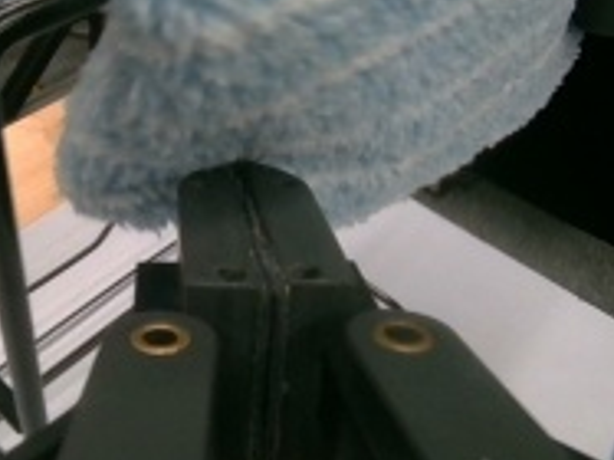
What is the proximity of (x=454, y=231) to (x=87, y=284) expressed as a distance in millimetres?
223

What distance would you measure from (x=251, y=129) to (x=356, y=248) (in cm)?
32.3

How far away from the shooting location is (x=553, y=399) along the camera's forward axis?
38.2 cm

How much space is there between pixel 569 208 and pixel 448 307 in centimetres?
107.1

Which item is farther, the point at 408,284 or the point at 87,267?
the point at 408,284

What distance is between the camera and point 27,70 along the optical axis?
128.4cm

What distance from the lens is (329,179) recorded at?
5.13 inches

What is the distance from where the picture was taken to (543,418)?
0.37m

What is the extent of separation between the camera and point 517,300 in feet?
1.40

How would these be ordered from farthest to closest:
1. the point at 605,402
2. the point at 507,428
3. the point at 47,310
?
the point at 605,402, the point at 47,310, the point at 507,428

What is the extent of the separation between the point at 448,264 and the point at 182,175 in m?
0.34

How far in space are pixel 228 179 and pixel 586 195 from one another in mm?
1360

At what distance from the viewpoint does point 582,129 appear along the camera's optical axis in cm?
129.9

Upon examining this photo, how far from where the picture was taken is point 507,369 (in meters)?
0.39

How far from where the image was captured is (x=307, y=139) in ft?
0.37

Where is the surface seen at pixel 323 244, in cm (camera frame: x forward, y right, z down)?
(8.6, 0.2, 0.2)

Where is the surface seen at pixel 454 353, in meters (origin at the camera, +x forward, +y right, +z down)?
(0.070, 0.013, 0.011)

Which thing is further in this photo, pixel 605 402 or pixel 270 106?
pixel 605 402

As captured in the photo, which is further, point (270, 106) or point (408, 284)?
point (408, 284)

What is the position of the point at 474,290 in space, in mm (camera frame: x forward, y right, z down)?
(425, 89, 33)

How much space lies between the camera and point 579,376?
396mm

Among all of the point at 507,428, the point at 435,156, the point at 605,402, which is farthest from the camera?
the point at 605,402
